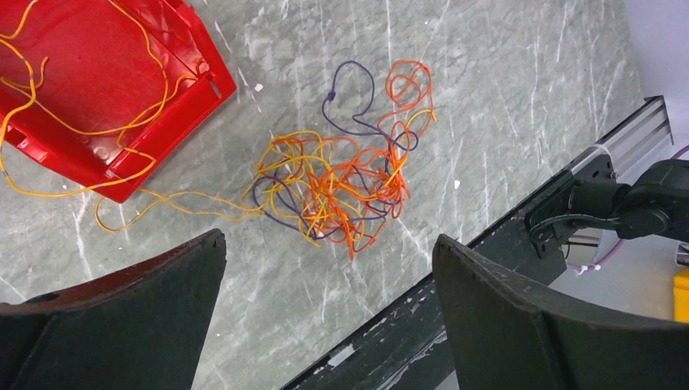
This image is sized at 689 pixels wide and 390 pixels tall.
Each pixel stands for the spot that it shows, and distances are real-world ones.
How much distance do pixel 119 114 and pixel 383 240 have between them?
0.260 m

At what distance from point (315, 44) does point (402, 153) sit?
139 millimetres

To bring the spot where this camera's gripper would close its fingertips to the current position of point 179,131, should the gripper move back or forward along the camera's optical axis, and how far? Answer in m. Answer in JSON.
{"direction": "forward", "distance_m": 0.100}

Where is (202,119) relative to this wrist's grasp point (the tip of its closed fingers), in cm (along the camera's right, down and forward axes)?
(-9.9, -7.6, 11.2)

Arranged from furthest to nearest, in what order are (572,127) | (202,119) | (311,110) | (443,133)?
1. (572,127)
2. (443,133)
3. (311,110)
4. (202,119)

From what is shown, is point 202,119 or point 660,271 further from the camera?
point 660,271

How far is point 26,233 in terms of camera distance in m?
0.243

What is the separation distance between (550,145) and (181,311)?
20.17 inches

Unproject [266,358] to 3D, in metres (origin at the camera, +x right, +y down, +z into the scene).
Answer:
(-0.072, 0.149, 0.323)

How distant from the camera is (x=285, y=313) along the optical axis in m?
0.329

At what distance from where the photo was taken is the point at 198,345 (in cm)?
12.1

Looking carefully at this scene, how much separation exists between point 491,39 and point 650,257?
19.81 inches

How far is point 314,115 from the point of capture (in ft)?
1.083

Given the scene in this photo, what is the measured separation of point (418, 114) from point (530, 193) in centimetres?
22.1

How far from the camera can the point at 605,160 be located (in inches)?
20.62

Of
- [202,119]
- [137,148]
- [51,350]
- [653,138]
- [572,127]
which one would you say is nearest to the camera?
[51,350]

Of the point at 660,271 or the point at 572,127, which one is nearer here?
the point at 572,127

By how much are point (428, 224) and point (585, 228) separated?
0.285m

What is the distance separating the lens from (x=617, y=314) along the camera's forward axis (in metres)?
0.071

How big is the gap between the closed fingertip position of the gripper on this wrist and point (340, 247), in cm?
20.3

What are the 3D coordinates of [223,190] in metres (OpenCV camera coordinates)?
(-0.103, -0.006, 0.299)

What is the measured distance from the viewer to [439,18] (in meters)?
0.387

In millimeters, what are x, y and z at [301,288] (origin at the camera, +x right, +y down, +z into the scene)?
(-40, 86, 334)

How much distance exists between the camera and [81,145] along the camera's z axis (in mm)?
242

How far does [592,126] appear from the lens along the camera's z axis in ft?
1.709

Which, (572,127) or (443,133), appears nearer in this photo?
(443,133)

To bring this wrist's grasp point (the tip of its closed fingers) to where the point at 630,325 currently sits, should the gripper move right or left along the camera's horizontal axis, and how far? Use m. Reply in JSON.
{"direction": "right", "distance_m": 0.046}
